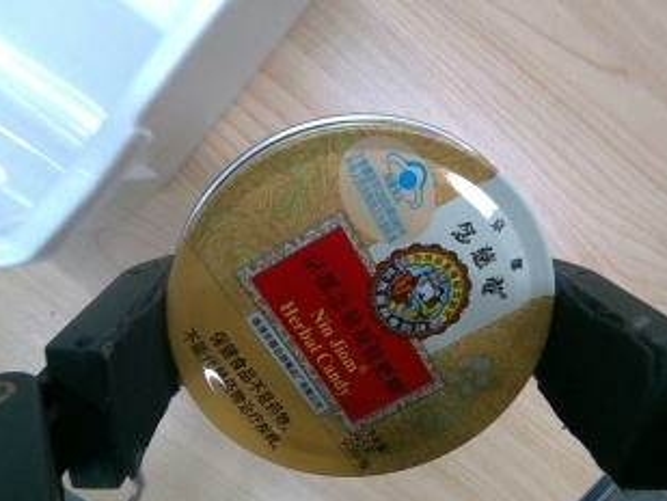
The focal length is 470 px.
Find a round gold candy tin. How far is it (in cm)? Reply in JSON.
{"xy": [361, 281], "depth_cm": 7.9}
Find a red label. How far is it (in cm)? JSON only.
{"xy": [314, 286], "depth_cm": 7.9}
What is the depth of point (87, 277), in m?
0.233
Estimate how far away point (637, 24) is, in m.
0.226
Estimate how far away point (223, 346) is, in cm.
8.3
